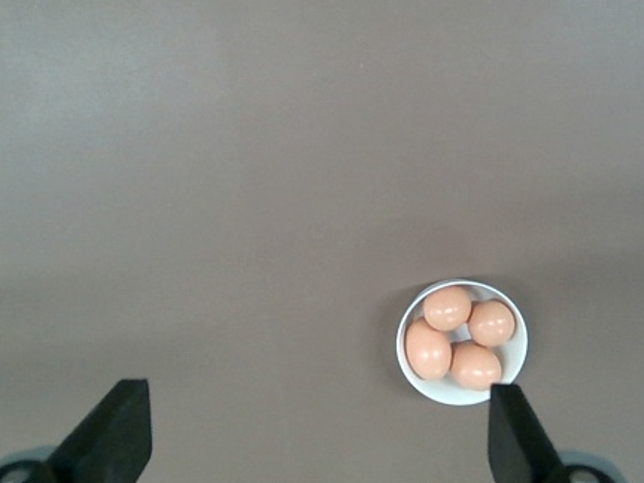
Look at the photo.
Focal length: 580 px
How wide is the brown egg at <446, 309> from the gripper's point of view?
approximately 0.042 m
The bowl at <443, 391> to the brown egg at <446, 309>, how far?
approximately 0.082 m
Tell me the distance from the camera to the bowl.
approximately 0.530 m
